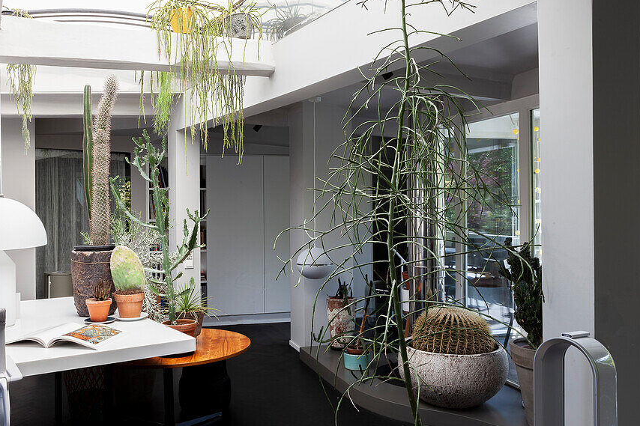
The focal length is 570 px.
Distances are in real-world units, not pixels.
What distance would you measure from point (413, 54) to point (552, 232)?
142 centimetres

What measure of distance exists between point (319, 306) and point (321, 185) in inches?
47.1

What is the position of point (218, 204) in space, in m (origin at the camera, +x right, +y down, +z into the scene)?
(-1.24, -0.10, 6.83)

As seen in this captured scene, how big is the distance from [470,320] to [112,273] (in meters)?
2.25

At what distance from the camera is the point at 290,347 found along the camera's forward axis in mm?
5843

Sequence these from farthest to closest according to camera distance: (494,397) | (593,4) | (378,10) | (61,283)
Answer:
(61,283) > (494,397) > (378,10) > (593,4)

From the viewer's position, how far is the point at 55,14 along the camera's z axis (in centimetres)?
444

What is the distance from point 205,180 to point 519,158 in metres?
3.90

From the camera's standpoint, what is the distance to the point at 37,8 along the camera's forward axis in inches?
170

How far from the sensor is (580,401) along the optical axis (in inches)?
74.8

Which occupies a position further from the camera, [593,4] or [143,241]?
[143,241]

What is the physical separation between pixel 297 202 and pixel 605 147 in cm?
379

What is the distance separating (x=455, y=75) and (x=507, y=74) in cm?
41

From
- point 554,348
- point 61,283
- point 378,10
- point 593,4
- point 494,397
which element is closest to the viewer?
point 554,348

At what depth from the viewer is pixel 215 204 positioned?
6821mm

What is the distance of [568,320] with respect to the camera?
1945mm

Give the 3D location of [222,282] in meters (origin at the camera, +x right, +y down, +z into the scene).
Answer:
(-1.20, 0.85, 6.85)

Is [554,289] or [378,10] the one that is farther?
[378,10]

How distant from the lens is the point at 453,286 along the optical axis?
16.5 feet

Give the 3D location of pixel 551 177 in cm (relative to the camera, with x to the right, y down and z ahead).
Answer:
(80, -12, 203)

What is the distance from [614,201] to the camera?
1917 millimetres

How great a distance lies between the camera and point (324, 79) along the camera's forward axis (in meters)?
3.53

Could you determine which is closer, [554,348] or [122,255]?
[554,348]
